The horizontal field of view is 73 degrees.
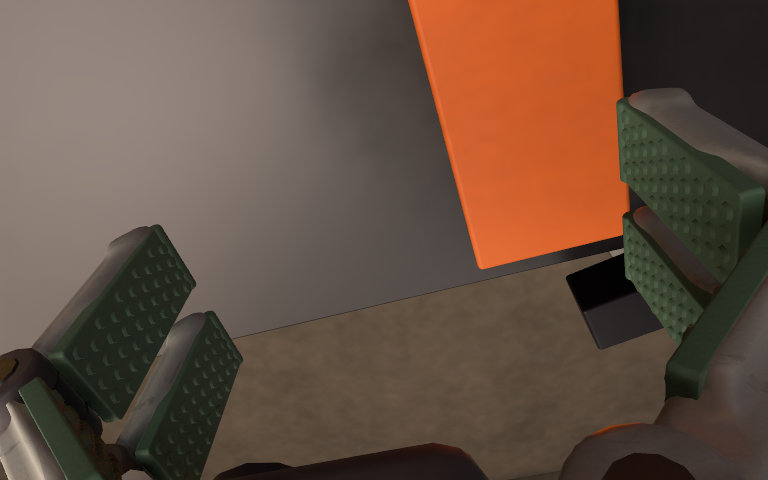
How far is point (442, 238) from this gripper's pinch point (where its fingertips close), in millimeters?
125

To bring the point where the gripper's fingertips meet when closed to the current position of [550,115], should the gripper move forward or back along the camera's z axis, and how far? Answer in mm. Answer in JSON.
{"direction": "forward", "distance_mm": 36}

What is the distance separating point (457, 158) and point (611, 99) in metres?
0.05

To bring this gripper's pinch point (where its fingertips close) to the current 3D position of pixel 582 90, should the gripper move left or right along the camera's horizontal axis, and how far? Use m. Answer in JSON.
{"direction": "right", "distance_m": 0.060}

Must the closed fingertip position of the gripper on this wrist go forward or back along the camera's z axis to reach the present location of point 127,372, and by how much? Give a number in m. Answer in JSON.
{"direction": "back", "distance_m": 0.027}

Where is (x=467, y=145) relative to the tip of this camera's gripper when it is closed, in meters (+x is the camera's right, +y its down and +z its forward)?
(0.025, -0.035, 0.042)

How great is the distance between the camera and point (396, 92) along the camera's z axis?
0.22m

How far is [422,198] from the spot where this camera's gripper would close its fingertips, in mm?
113

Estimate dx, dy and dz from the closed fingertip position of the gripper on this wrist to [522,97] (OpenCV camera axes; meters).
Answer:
(0.041, -0.049, 0.033)

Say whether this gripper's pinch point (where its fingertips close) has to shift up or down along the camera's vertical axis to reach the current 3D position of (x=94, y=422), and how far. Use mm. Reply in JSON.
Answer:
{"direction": "down", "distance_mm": 34}

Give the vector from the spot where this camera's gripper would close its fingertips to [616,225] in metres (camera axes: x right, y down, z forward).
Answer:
(0.084, -0.008, 0.060)

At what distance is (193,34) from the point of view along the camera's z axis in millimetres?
205

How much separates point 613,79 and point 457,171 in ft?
0.19

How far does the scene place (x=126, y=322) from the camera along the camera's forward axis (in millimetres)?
112

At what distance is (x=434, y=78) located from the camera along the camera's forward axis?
16.5cm

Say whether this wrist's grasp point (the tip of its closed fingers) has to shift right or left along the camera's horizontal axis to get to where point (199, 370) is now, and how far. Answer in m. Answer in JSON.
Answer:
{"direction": "left", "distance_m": 0.052}

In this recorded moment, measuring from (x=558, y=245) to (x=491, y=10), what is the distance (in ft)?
0.30

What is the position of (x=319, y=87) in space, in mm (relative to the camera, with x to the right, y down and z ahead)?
(-27, -64, 217)

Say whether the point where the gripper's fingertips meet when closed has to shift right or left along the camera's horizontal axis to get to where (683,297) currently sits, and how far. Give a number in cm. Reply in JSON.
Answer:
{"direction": "right", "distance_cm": 5.6}

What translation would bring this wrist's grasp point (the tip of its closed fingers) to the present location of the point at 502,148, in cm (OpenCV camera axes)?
(3.7, -3.4, 4.3)
